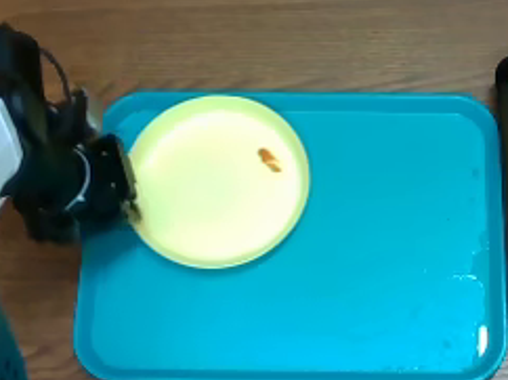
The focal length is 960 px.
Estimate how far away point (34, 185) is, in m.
0.758
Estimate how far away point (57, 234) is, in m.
0.832
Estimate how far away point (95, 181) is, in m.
0.820
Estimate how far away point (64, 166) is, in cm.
77.8
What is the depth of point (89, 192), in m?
0.813
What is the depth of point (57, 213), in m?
0.811
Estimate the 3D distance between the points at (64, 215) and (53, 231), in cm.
2.3
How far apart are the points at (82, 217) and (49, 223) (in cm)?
3.4
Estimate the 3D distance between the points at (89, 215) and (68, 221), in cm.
2.1
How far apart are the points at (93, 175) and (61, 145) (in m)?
0.041
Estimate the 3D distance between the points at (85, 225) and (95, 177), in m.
0.045
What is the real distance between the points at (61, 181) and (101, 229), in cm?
9.9
